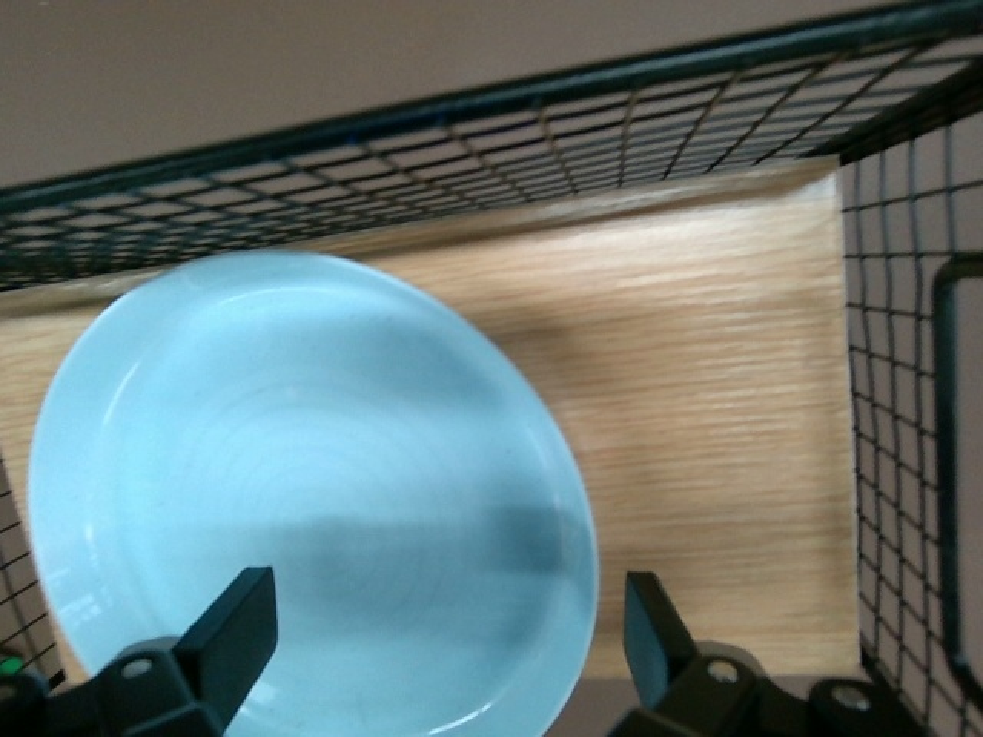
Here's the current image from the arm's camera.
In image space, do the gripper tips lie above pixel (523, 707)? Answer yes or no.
Yes.
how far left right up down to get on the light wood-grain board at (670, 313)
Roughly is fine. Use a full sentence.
You point straight at the light wood-grain board after moving 6 centimeters to the right and 7 centimeters up.
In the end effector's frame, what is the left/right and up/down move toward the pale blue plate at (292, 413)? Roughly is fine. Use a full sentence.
Relative to where the gripper currently aims, the pale blue plate lies 5 centimeters to the left and 4 centimeters up.
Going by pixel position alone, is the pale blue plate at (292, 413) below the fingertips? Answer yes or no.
No.
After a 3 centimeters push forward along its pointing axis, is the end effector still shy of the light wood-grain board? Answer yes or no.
No
